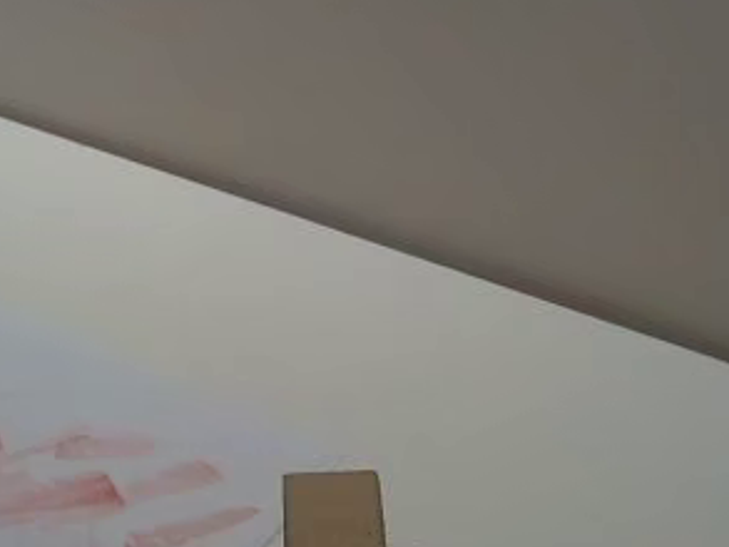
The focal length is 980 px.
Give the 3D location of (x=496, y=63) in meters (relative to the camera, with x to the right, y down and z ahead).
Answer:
(0.053, -0.085, 0.405)

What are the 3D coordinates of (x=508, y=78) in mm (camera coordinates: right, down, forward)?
(58, -79, 405)

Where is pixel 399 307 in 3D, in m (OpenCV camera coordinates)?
(0.014, 0.014, 0.395)

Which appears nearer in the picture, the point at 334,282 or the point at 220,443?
the point at 220,443

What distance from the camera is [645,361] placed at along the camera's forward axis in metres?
0.378

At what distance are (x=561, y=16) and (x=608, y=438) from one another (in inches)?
6.46

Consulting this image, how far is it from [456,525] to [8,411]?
15.3 cm

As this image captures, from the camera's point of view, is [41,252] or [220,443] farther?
[41,252]

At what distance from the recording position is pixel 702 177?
1.274 feet

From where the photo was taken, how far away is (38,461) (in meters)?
0.303

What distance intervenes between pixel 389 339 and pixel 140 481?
116 mm

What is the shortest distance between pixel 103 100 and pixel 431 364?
237mm

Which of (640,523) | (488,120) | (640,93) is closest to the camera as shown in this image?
(640,523)

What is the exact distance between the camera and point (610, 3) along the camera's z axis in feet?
1.243

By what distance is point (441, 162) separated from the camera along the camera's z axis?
43.0cm

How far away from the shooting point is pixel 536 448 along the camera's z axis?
13.02 inches

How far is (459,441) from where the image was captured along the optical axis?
0.330m

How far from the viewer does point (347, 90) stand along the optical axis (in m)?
0.436

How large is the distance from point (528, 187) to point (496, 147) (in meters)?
0.022

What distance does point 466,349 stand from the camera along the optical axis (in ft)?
1.230

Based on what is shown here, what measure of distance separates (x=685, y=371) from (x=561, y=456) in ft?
0.246

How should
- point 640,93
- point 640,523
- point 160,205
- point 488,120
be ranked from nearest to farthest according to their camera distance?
point 640,523 → point 640,93 → point 488,120 → point 160,205
